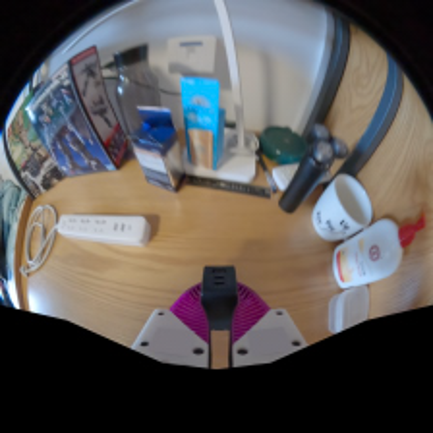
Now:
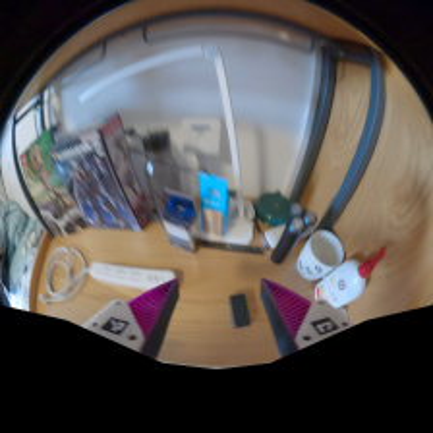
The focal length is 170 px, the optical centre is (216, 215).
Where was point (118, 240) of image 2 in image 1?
[91, 185]
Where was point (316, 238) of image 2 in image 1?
[340, 184]
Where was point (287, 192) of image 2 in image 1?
[298, 129]
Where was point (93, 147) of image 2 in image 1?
[61, 80]
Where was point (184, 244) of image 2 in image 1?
[162, 179]
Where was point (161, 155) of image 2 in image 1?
[135, 69]
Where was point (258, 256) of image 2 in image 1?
[261, 199]
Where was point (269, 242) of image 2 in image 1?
[277, 183]
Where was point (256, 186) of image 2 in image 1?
[260, 121]
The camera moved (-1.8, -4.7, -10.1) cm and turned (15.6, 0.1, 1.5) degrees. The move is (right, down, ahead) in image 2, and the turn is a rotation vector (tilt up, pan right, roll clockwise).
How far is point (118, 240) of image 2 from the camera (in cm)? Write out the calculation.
In image 1: (91, 185)
Lens distortion: too large to triangulate
Depth by eye ≈ 41.0 cm
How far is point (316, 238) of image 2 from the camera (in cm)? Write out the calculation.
In image 1: (340, 184)
Lens distortion: too large to triangulate
Depth by eye ≈ 33.4 cm
